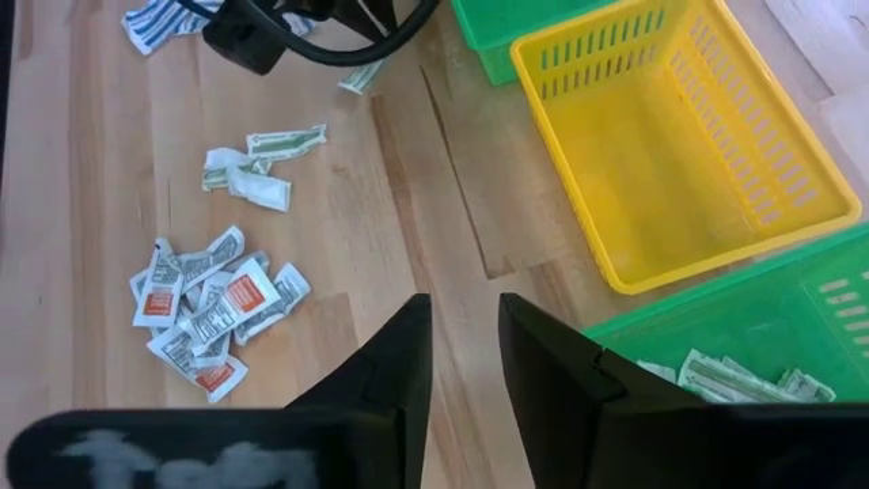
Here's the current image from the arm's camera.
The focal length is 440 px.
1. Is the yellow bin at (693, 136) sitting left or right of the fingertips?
right
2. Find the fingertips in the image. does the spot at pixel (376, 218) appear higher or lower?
higher
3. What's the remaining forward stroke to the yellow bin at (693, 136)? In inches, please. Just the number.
7.0
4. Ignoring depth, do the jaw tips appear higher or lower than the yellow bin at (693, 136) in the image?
lower
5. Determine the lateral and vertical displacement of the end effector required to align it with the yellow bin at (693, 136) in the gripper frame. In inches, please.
5.8 to the right and 0.9 up
